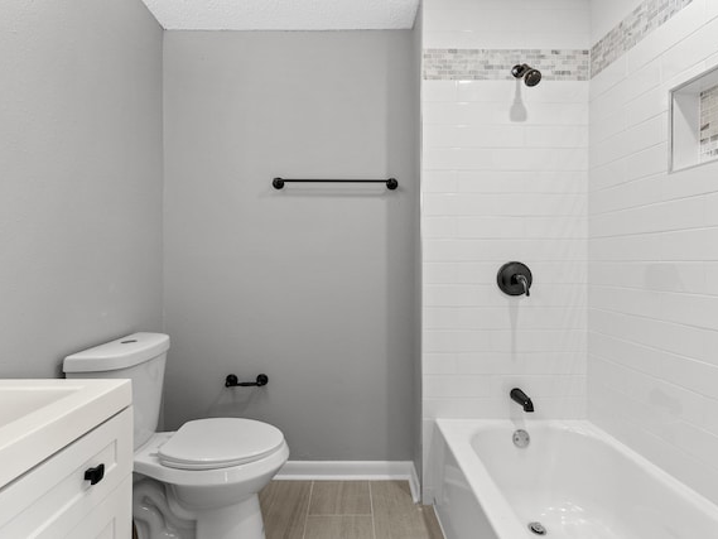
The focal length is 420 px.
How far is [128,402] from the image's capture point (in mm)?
969

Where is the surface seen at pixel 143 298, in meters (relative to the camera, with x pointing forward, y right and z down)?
(1.91, -0.99, 0.13)

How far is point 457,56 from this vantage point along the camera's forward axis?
1912 millimetres

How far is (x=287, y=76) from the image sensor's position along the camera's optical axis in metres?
2.14

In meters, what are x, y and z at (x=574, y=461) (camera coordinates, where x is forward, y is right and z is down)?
(1.81, 0.91, 0.81)

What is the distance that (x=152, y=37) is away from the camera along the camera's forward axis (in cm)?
198

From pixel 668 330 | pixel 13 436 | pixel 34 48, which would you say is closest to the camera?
pixel 13 436

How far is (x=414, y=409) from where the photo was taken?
2.14m

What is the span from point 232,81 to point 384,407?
1842 millimetres

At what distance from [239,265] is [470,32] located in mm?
1551

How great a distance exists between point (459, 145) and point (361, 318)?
0.96 meters

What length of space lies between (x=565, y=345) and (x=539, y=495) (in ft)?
2.14

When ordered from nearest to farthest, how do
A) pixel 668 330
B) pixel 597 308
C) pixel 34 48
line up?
pixel 34 48
pixel 668 330
pixel 597 308

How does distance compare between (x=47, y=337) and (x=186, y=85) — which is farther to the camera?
(x=186, y=85)

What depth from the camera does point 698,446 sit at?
1319 mm

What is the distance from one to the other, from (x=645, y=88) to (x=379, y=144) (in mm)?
1114

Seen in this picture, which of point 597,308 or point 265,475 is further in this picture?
point 597,308

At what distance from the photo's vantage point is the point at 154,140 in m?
2.02

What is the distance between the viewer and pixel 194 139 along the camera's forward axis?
2128 millimetres

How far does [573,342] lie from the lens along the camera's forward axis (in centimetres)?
195

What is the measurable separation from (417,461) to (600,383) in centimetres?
90

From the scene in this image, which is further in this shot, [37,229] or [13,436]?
[37,229]

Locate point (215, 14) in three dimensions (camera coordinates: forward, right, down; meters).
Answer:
(1.99, -0.69, -1.22)
